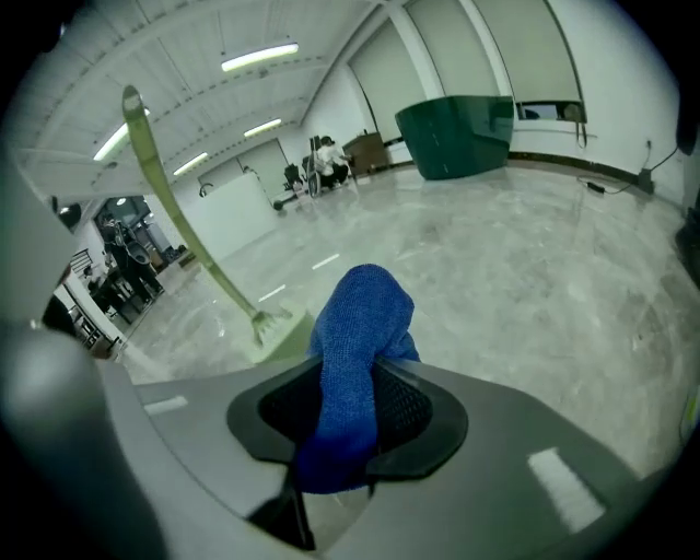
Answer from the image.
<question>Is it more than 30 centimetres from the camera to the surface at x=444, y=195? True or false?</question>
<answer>true</answer>
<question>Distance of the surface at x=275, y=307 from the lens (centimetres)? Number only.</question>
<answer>40.9</answer>
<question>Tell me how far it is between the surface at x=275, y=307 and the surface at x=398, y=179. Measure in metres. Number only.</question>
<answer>1.517</answer>
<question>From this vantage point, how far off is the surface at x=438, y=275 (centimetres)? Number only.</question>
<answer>30.8</answer>
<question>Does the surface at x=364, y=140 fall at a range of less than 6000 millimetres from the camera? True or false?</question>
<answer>true</answer>
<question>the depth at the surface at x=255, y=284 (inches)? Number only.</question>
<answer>22.8</answer>
